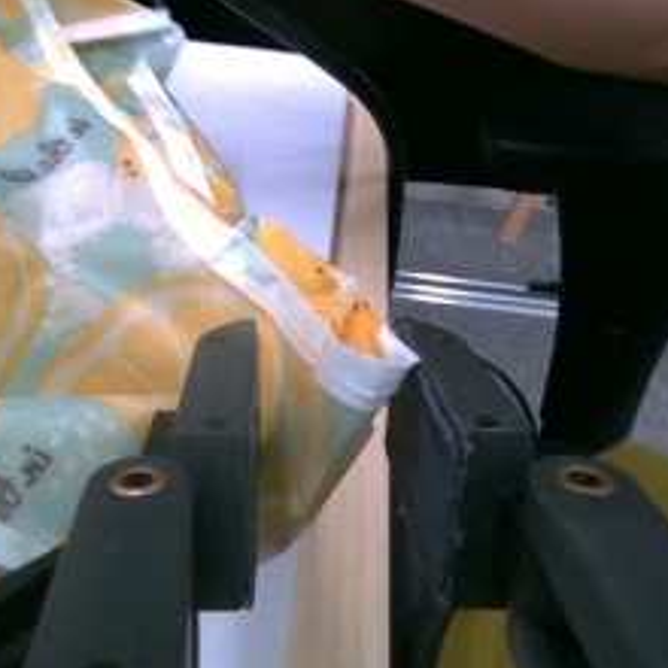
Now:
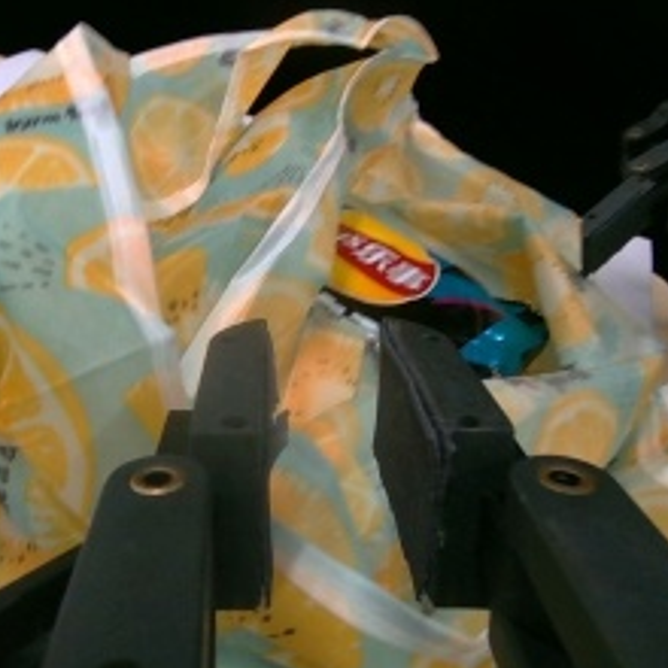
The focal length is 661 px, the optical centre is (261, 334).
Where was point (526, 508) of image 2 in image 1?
on the gripper
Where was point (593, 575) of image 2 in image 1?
on the gripper
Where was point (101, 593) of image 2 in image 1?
on the gripper
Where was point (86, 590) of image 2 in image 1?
on the gripper
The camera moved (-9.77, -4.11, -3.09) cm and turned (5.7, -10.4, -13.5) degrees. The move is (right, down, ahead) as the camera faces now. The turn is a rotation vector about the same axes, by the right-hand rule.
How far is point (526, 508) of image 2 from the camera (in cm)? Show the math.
In image 1: it moves with the camera, so can't triangulate
Depth by eye ≈ 6.5 cm
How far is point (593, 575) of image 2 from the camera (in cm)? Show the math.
In image 1: it moves with the camera, so can't triangulate
Depth by eye ≈ 5.6 cm
